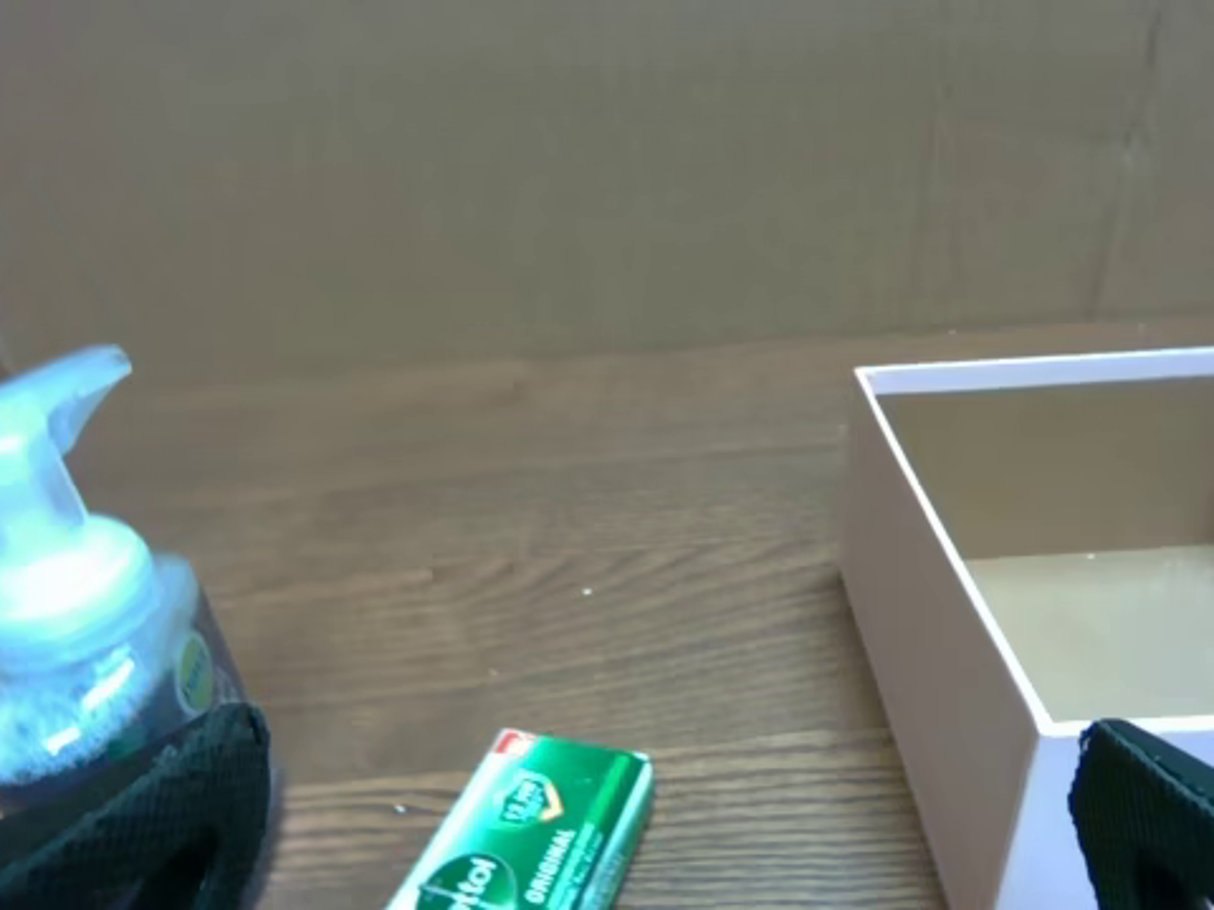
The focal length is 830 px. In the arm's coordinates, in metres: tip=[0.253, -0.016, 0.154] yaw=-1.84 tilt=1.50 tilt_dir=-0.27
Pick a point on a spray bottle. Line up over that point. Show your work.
Spray bottle: pixel (82, 615)
Going straight down, the gripper lands: below the image
Gap right in the image ≈ -0.149 m
Gap up in the image ≈ 0.089 m
Image right, in the arm's axes = (cos(yaw), sin(yaw)) = (cos(-1.84), sin(-1.84)) = (-0.266, -0.964)
Image up, in the arm's axes = (-sin(yaw), cos(yaw)) = (0.964, -0.266)
Move = gap right · image right + gap up · image up = -0.149 · (-0.266, -0.964) + 0.089 · (0.964, -0.266) = (0.125, 0.120) m
Goal = tip + move = (0.253, -0.016) + (0.125, 0.120) = (0.378, 0.104) m
Distance to move = √(0.125² + 0.120²) = 0.173 m
Lined up already (within 0.02 m)? 0.173 ≥ 0.02, so no
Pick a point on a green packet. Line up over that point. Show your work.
Green packet: pixel (537, 835)
Going straight down, the gripper lands: below the image
Gap right in the image ≈ -0.046 m
Gap up in the image ≈ 0.087 m
Image right, in the arm's axes = (cos(yaw), sin(yaw)) = (cos(-1.84), sin(-1.84)) = (-0.266, -0.964)
Image up, in the arm's axes = (-sin(yaw), cos(yaw)) = (0.964, -0.266)
Move = gap right · image right + gap up · image up = -0.046 · (-0.266, -0.964) + 0.087 · (0.964, -0.266) = (0.096, 0.021) m
Goal = tip + move = (0.253, -0.016) + (0.096, 0.021) = (0.349, 0.005) m
Distance to move = √(0.096² + 0.021²) = 0.098 m
Lined up already (within 0.02 m)? 0.098 ≥ 0.02, so no
